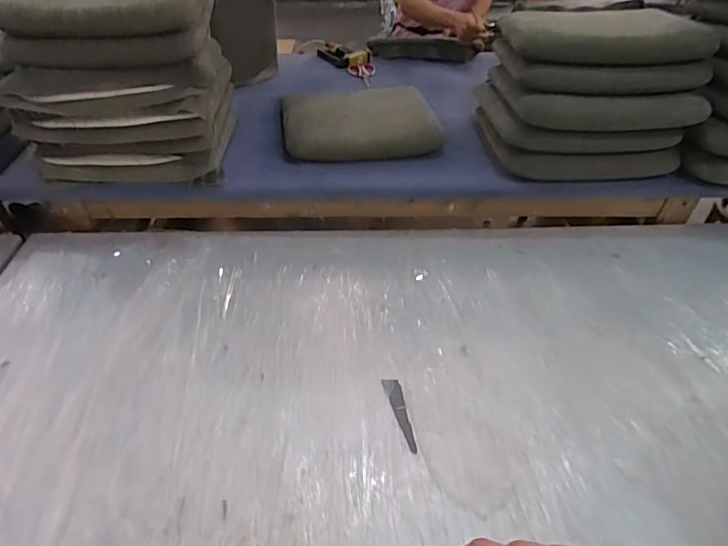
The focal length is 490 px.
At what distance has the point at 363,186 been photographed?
123.4 cm

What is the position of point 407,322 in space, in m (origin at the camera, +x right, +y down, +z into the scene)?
(0.092, 0.108, 1.094)

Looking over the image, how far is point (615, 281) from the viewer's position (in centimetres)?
125.0

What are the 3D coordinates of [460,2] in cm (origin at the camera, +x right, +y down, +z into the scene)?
(39.9, -113.1, 210.3)

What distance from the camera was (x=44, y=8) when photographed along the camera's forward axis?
94.8 cm

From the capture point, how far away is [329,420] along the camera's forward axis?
36.27 inches

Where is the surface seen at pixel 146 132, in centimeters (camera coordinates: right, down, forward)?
(-52.4, -33.8, 114.7)

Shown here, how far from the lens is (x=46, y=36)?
0.978m

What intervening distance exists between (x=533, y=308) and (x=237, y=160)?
32.67 inches

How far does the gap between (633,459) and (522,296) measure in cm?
41.2

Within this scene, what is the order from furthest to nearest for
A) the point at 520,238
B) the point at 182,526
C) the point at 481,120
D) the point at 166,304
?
the point at 481,120 > the point at 520,238 > the point at 166,304 > the point at 182,526

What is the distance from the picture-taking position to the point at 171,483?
31.98 inches

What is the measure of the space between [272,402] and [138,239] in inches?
25.13

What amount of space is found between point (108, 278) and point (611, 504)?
3.708 feet

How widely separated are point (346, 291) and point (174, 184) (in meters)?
0.551

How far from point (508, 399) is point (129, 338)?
78.6 centimetres

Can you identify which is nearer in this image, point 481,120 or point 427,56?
point 481,120

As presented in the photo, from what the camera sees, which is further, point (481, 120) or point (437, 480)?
point (481, 120)

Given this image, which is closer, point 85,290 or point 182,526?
point 182,526

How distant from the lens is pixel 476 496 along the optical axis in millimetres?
830

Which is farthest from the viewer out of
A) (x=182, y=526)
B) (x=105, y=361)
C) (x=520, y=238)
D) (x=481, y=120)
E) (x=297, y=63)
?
(x=297, y=63)

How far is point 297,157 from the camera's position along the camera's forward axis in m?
1.320

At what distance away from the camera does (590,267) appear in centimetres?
127.9
